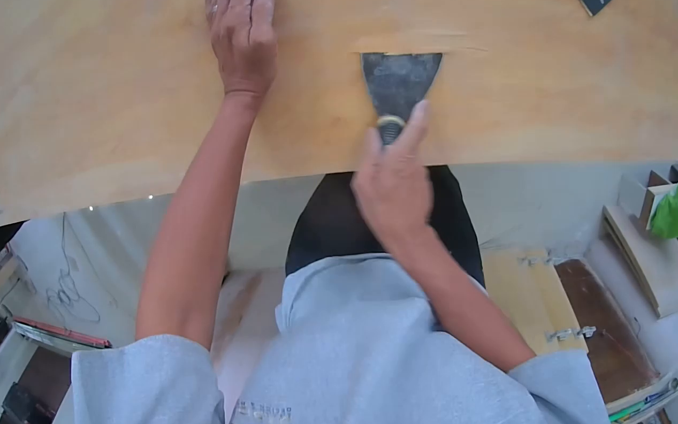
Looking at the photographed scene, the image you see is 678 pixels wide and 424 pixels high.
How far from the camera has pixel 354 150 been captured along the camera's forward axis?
40.5cm

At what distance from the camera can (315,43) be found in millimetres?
362

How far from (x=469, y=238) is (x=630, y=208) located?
117.5 cm

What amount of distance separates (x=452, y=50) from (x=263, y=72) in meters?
0.214

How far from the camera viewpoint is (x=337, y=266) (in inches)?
20.74

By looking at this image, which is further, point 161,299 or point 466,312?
point 466,312

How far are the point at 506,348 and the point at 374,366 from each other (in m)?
0.168

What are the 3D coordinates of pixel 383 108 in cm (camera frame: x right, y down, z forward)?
(5.1, -12.1, 36.8)

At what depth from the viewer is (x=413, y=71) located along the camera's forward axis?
1.137ft

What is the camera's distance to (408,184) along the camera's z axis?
0.342 meters

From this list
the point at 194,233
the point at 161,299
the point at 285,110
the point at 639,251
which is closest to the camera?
the point at 161,299

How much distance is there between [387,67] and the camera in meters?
0.351

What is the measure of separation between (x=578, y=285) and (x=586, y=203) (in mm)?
412

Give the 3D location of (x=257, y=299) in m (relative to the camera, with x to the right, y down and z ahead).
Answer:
(-0.383, 0.401, 1.446)

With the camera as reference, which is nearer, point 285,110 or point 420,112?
point 420,112

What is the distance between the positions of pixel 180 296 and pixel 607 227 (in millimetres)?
1712

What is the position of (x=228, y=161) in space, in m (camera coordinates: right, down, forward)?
(-0.116, -0.053, 0.326)

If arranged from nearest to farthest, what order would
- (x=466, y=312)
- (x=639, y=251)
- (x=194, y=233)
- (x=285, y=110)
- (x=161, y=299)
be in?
(x=161, y=299) < (x=194, y=233) < (x=466, y=312) < (x=285, y=110) < (x=639, y=251)

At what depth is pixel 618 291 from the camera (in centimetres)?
109.6

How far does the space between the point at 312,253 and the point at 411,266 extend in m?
0.255

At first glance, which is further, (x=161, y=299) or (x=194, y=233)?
(x=194, y=233)

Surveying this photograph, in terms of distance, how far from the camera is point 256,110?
340 mm

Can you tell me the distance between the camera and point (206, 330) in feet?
0.892
